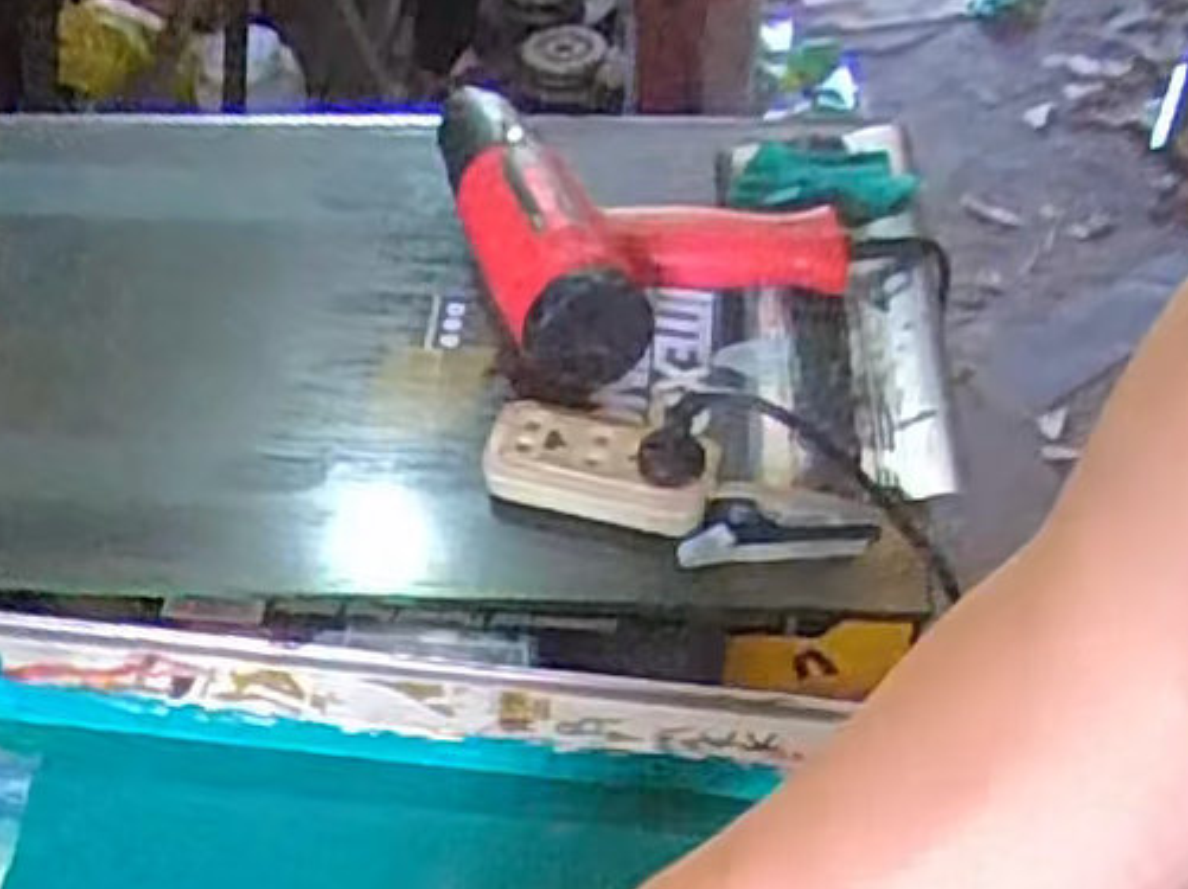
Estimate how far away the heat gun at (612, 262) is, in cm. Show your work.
Endpoints: (438, 140), (848, 285)
Actual size: about 25.0 cm
Apparent size = sqrt((848 - 438)^2 + (285 - 140)^2) = 435 px
Focal length: about 1510 px
Depth = focal length * actual size / apparent size = 1510 * 25.0 / 435 = 86.8 cm
